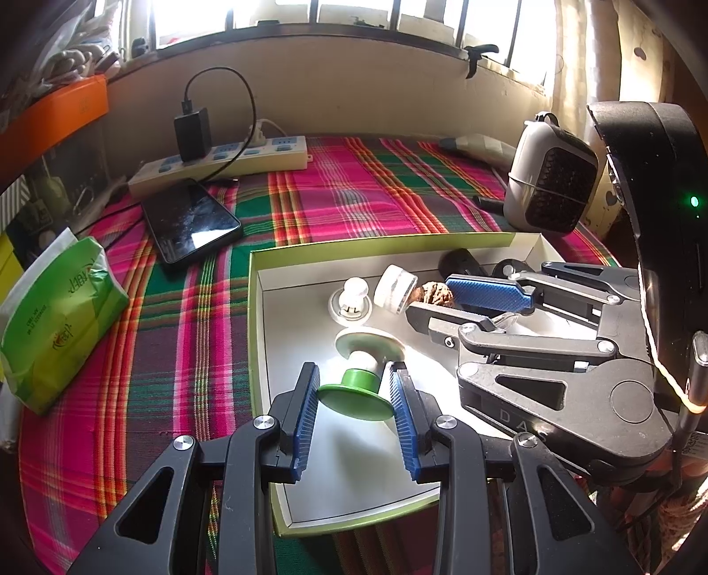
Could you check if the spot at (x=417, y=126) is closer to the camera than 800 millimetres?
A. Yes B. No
A
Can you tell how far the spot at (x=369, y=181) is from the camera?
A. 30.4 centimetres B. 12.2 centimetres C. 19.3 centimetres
A
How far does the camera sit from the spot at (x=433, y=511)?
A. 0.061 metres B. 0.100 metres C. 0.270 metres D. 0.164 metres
B
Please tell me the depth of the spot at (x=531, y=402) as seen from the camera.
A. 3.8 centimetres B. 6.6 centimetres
B
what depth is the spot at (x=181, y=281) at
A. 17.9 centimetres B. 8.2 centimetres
A
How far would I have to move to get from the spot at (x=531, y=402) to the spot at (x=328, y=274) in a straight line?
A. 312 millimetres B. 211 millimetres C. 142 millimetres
C
